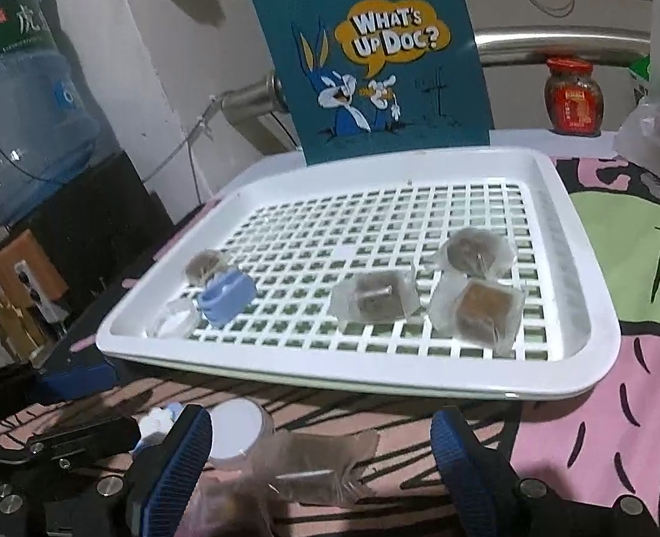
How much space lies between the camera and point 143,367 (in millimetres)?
244

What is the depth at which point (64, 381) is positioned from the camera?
0.17m

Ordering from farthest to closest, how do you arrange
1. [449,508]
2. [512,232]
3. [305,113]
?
[305,113]
[512,232]
[449,508]

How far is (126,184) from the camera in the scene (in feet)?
1.73

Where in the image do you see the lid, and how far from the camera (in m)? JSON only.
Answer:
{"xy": [239, 428], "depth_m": 0.164}

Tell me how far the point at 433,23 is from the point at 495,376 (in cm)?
41.0

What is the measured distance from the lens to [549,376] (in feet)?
0.37

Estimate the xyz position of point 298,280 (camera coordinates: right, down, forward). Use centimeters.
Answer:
(-2.2, 0.8, 25.4)

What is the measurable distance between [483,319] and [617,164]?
28.7cm

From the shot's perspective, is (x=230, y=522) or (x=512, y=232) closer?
(x=230, y=522)

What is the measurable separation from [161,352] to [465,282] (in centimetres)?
16.4

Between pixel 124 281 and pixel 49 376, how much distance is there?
241 millimetres

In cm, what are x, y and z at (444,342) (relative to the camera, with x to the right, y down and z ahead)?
(5.6, 3.5, 17.3)

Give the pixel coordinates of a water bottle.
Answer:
[0,97]

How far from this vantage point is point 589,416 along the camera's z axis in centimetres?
12.4

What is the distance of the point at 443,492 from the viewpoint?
12.1 centimetres

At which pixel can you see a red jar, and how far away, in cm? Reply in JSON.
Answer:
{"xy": [573, 97], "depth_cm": 36.2}

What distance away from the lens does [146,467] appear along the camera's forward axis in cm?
7.5

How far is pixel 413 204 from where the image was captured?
0.989 feet

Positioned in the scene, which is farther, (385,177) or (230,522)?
(385,177)
